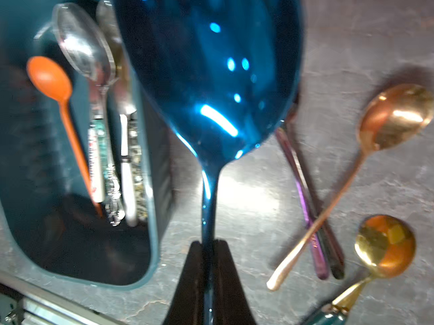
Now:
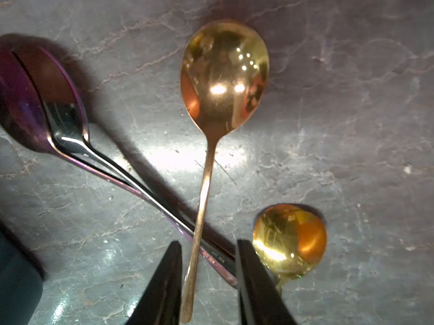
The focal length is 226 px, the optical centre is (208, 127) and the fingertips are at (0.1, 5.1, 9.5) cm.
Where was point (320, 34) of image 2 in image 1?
out of view
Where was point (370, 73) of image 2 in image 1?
out of view
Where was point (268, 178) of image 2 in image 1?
[386, 192]
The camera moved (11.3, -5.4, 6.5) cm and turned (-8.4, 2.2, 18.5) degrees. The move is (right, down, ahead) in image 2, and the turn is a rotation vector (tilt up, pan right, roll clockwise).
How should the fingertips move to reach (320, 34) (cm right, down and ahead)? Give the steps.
Match in image 1: out of view, so can't triangulate
Depth by eye ≈ 10.0 cm
Right of the camera ≈ 5.0 cm
Down from the camera ≈ -3.8 cm
Offset = (right, down, depth) - fingertips = (5.0, -3.8, 10.0) - (0.1, 5.1, 9.5) = (4.9, -8.9, 0.5) cm
Between the fingers? no
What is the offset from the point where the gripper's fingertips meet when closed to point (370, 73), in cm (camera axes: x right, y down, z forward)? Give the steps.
Match in image 1: out of view, so can't triangulate
Depth by eye ≈ 10.6 cm
Right of the camera ≈ 7.6 cm
Down from the camera ≈ -2.3 cm
Offset = (right, down, depth) - fingertips = (7.6, -2.3, 10.6) - (0.1, 5.1, 9.5) = (7.5, -7.4, 1.1) cm
Between the fingers? no
